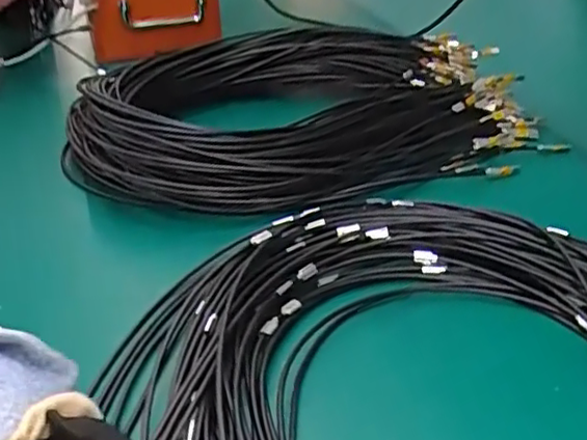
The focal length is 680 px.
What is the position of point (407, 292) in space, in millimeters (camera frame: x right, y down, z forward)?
(83, 52, 485)

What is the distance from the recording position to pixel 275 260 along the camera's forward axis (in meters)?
0.479

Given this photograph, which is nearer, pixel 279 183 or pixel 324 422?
pixel 324 422

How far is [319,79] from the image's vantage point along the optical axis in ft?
2.626

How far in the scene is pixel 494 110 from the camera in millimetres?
701

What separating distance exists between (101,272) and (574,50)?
117.5 cm

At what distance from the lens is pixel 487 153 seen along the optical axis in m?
0.665

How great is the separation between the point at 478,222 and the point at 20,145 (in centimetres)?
70.0

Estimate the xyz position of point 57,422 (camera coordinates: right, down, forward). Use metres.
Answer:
(-0.089, 0.077, 0.262)

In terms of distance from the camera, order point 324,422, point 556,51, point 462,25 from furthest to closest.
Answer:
point 556,51 > point 462,25 > point 324,422

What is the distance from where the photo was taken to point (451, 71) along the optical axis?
78.2cm

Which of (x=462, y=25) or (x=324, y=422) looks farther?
(x=462, y=25)

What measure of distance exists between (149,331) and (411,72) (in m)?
0.464

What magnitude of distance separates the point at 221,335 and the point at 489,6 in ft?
3.823

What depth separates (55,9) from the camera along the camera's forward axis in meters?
1.082

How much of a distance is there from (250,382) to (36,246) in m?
0.822

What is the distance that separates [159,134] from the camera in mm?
572

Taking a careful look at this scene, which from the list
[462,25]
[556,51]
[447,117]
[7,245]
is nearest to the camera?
[447,117]

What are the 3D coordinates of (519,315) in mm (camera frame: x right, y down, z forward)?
(155, 66, 456)

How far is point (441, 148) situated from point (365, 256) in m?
0.192

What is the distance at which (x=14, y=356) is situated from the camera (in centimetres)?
29.3

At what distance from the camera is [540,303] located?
1.513 ft

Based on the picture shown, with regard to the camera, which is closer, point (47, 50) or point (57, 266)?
point (47, 50)
